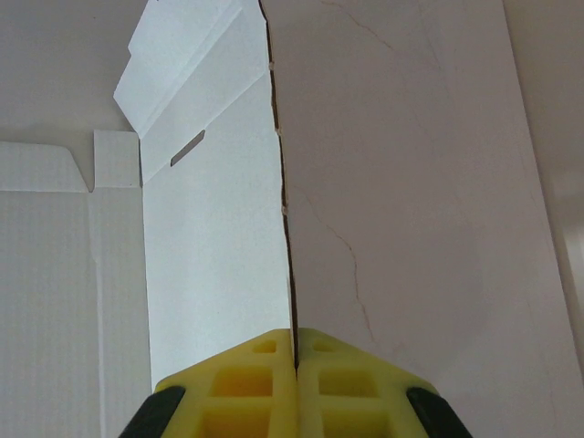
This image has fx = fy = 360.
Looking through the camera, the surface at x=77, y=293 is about 183 mm away.
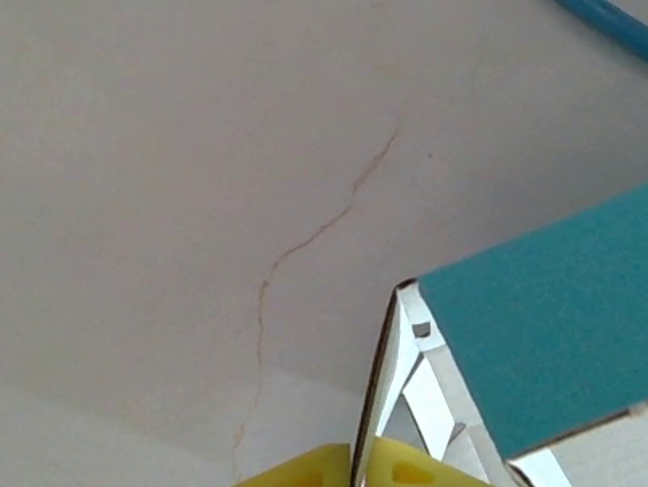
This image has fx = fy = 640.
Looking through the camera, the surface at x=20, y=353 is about 219 mm away.
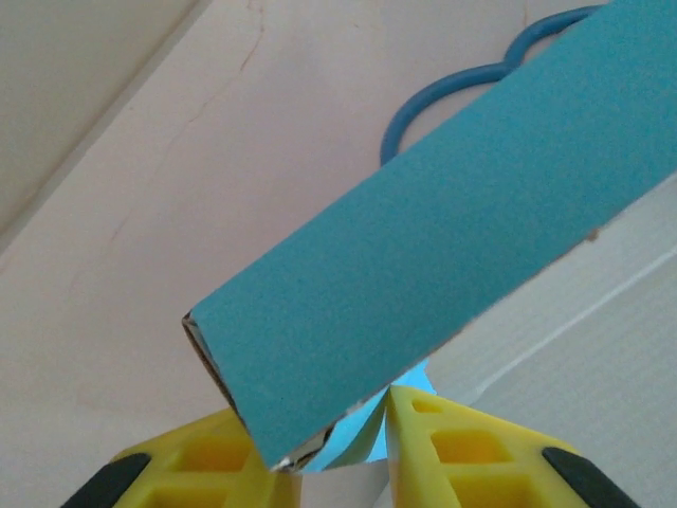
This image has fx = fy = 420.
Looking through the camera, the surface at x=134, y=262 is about 241 mm away.
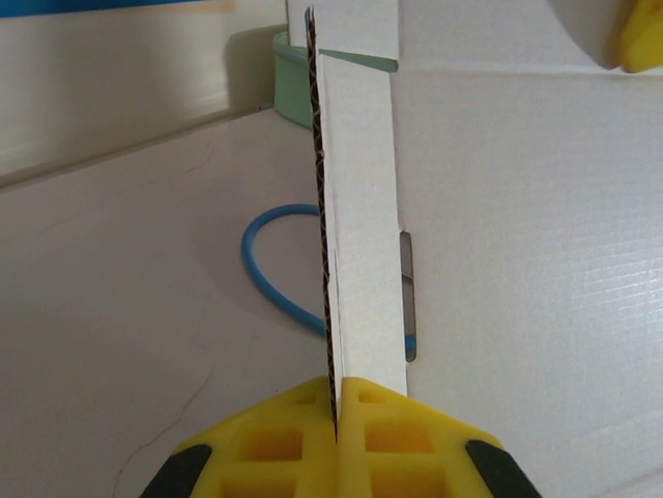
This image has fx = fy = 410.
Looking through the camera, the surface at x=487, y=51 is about 122 mm away.
